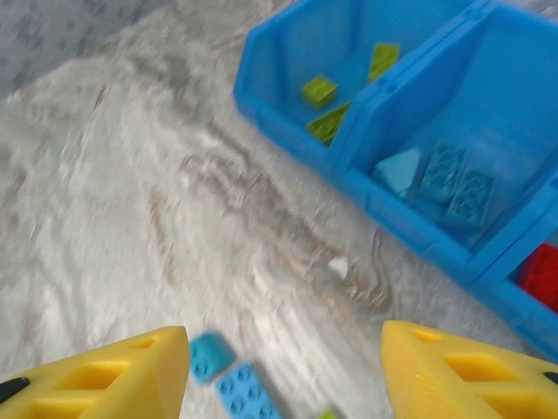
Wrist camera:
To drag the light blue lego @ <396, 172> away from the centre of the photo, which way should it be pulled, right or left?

right

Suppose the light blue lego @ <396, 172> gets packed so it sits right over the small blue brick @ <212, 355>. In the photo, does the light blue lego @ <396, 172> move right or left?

left

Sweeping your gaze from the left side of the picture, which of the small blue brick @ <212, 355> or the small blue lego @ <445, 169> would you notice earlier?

the small blue brick

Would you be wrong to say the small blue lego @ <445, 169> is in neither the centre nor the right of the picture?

yes

